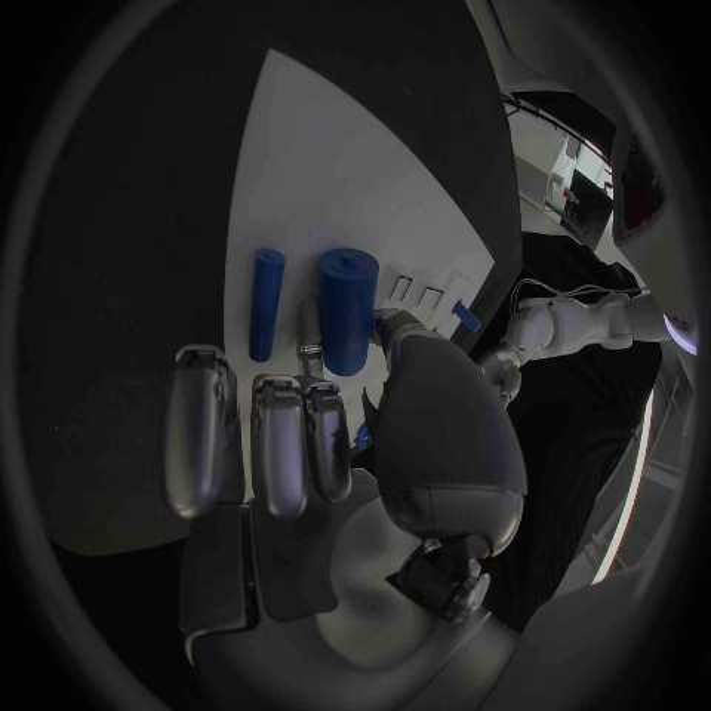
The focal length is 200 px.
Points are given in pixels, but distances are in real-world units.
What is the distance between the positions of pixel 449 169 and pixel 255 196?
13.7 centimetres

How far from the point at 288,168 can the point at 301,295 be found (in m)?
0.06

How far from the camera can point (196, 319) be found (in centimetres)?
8.3

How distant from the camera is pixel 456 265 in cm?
20.8

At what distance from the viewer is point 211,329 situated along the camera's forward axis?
91 mm

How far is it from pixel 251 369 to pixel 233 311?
0.119 feet

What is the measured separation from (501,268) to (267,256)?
0.48 meters

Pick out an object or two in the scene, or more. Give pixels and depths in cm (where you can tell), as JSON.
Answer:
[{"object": "thinner blue peg", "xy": [267, 304], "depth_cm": 8.7}, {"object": "blue cylinder", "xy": [344, 310]}]

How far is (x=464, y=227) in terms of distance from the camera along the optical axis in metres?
0.17

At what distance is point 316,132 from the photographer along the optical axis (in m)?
0.06

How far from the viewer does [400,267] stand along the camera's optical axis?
0.15 metres

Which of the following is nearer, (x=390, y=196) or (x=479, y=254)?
(x=390, y=196)

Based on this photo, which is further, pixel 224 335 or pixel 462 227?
pixel 462 227

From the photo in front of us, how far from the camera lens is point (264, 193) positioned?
0.07m

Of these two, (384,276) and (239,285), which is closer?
(239,285)

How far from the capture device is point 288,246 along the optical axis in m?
0.09

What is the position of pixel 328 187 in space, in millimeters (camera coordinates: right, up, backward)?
(-10, 62, -80)

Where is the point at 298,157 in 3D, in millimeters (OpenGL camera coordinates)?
(-21, 65, -65)
